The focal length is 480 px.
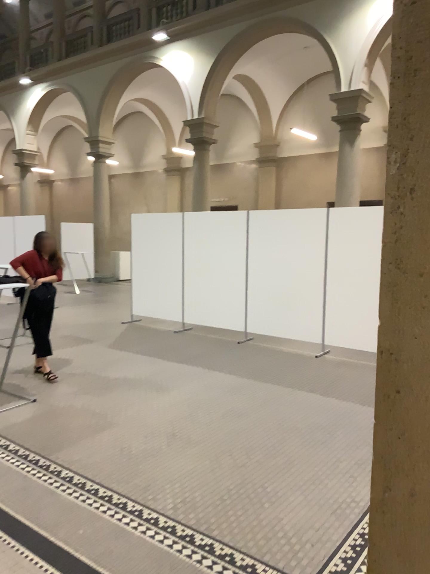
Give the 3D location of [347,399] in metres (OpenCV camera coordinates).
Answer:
(1.26, 1.12, 4.53)

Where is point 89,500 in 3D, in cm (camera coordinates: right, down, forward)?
(-73, 128, 279)

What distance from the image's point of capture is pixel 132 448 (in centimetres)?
346

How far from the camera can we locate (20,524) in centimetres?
252

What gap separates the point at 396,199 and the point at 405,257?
0.09m

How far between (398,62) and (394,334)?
0.40 m

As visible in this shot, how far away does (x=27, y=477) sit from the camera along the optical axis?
3037 mm

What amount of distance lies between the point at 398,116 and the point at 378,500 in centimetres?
58

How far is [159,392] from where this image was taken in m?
4.64

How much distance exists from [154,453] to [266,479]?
832 millimetres

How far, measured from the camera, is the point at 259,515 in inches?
104

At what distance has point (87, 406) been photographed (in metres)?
4.30

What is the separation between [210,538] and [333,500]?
81 centimetres

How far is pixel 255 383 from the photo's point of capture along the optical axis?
4.96 meters

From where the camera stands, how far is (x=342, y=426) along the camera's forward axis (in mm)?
3900

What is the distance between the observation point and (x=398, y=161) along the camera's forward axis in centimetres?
70

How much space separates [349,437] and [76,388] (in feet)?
8.73

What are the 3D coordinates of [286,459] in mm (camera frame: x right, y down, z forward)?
(505, 1243, 3324)
